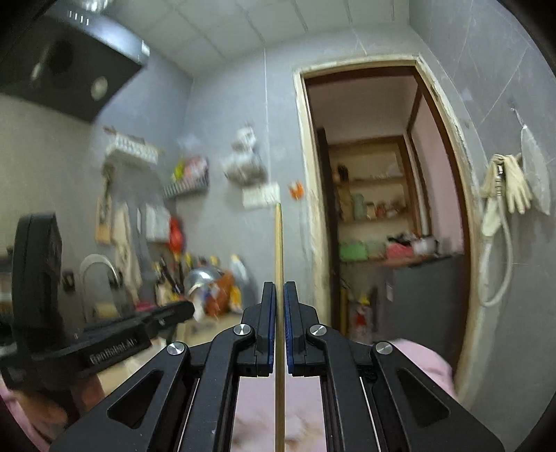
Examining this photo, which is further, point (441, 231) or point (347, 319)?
point (347, 319)

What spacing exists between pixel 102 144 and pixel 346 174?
206.2 cm

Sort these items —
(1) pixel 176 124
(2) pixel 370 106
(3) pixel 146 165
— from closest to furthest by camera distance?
(3) pixel 146 165 < (1) pixel 176 124 < (2) pixel 370 106

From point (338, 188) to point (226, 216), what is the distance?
1454mm

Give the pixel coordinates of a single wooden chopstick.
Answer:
(279, 243)

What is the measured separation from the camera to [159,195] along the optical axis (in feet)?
3.302

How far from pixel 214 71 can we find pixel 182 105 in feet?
1.137

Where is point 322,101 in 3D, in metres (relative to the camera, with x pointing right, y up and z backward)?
(0.425, 1.195, -1.660)

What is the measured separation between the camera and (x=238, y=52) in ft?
3.487

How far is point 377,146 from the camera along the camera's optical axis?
1.922 metres

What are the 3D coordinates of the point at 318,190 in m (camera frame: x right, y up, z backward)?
(0.177, 0.172, -0.866)

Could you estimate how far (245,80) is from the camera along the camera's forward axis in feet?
3.399

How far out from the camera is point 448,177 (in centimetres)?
102.9

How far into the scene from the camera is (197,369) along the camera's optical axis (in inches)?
2.46

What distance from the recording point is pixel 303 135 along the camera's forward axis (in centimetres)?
88.4

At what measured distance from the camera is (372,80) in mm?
1302

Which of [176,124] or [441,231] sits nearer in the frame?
[176,124]

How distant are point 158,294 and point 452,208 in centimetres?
176.5
